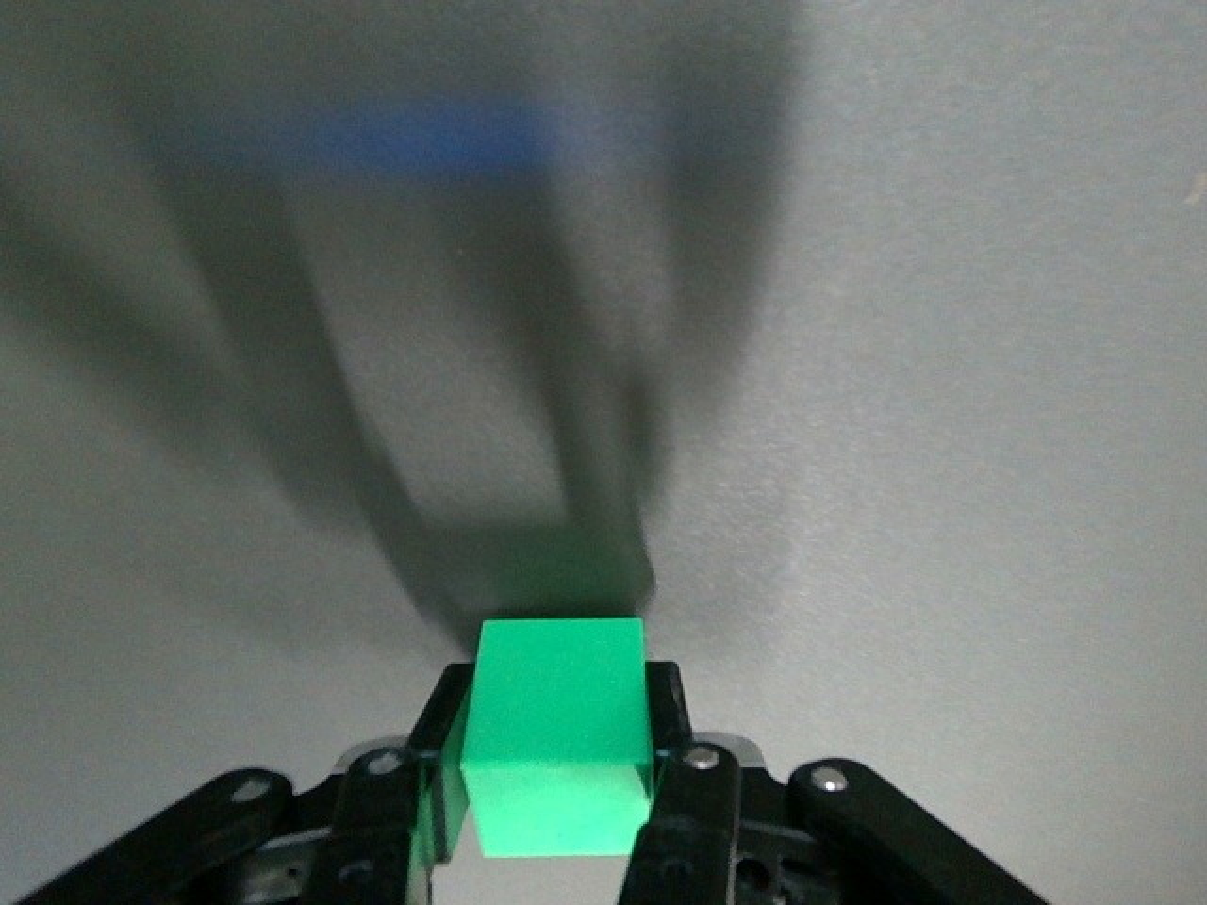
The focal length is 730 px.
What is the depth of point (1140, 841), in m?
0.223
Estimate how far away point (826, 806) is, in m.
0.104
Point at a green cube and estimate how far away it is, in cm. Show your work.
Pixel: (555, 758)
Edges: (554, 621), (559, 855)
Apparent size = sqrt((559 - 554)**2 + (855 - 621)**2) = 234 px
Physical size ~ 4.5 cm
Depth = focal length * physical size / apparent size = 730 * 4.5 / 234 = 14.0 cm
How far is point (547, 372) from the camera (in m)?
0.122
